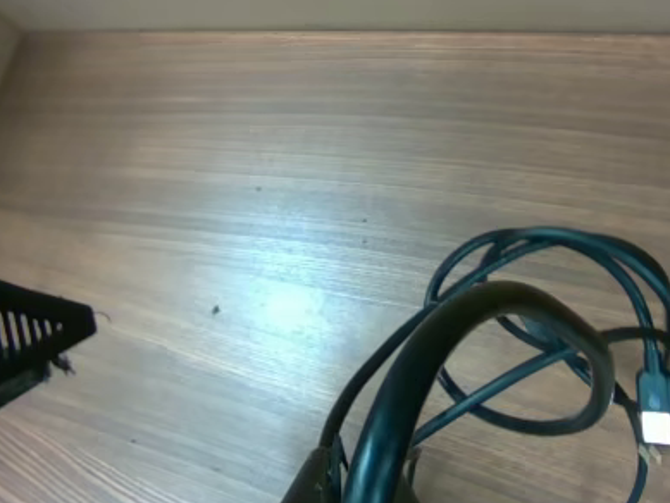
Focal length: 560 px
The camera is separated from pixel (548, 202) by 0.462 meters.
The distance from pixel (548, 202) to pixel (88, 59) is 0.639 meters.
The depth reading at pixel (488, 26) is 0.536 meters.
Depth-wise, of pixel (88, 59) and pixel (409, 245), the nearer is pixel (409, 245).
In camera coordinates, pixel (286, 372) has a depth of 0.506 meters.
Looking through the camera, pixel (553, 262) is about 0.443 meters away.
